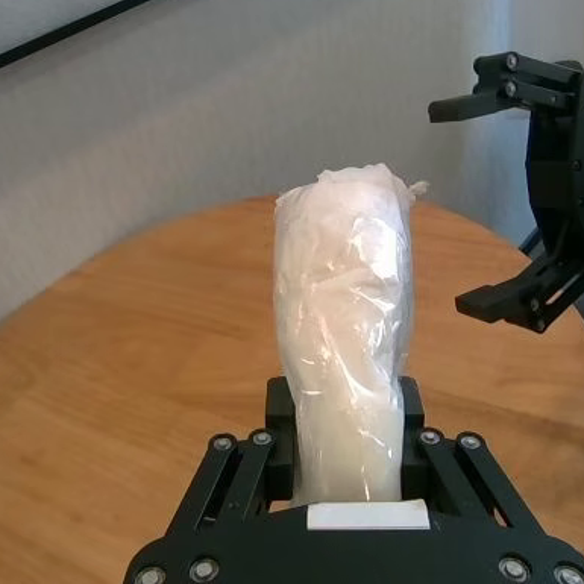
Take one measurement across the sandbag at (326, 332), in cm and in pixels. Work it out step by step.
Physical size ≈ 3.6 cm
Endpoints: (276, 328), (408, 340)
Size in the image = √((408 − 276)² + (340 − 328)²) = 133 px
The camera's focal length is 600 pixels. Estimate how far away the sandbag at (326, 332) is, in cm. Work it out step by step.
Depth = focal length × physical size / size in the image = 600 × 3.6 / 133 = 16.2 cm
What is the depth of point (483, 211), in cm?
143.5
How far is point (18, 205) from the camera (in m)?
0.630
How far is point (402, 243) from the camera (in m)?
0.178
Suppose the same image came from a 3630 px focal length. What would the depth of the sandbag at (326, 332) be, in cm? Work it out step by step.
Depth = focal length × physical size / size in the image = 3630 × 3.6 / 133 = 98.3 cm
